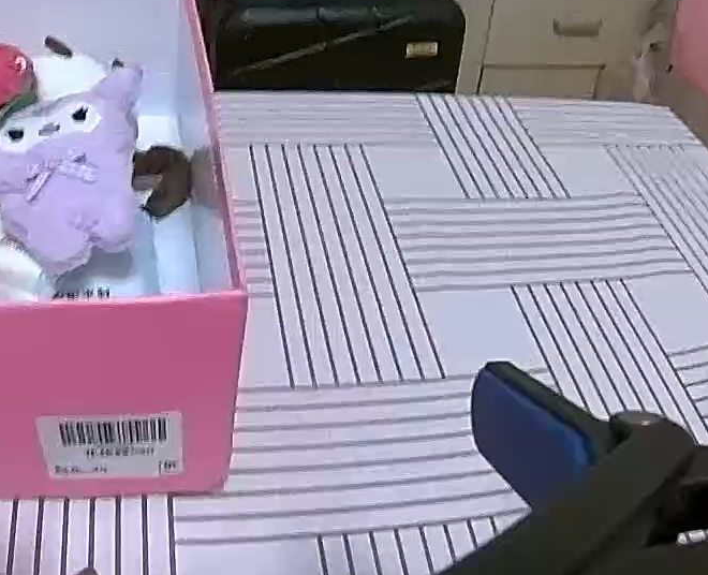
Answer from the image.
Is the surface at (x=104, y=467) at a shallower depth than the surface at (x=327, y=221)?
Yes
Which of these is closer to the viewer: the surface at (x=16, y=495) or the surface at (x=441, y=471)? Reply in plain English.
Between the surface at (x=16, y=495) and the surface at (x=441, y=471), the lens is nearest to the surface at (x=16, y=495).
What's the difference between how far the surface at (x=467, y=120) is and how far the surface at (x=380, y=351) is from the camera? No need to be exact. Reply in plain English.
Taking the surface at (x=380, y=351) as the reference, the surface at (x=467, y=120) is farther away by 17 cm.
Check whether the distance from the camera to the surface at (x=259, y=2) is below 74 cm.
No
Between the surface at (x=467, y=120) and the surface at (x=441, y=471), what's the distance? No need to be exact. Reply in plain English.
The distance separating the surface at (x=467, y=120) and the surface at (x=441, y=471) is roughly 29 cm.
